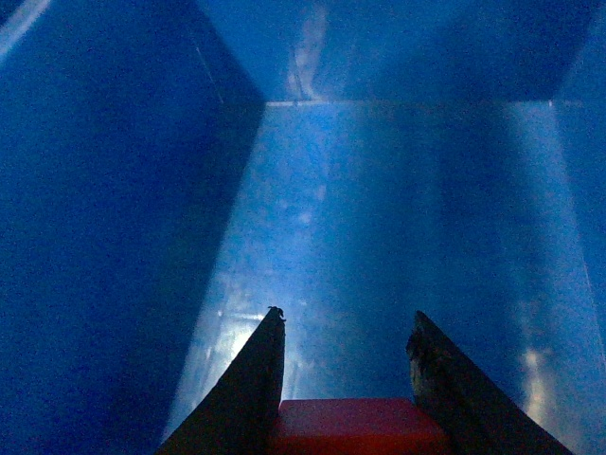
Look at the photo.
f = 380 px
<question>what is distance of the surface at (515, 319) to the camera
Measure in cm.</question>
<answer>25.1</answer>
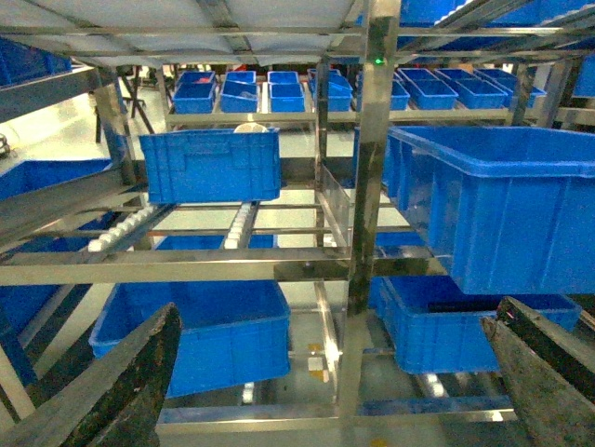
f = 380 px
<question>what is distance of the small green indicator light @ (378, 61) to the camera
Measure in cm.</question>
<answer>47.5</answer>
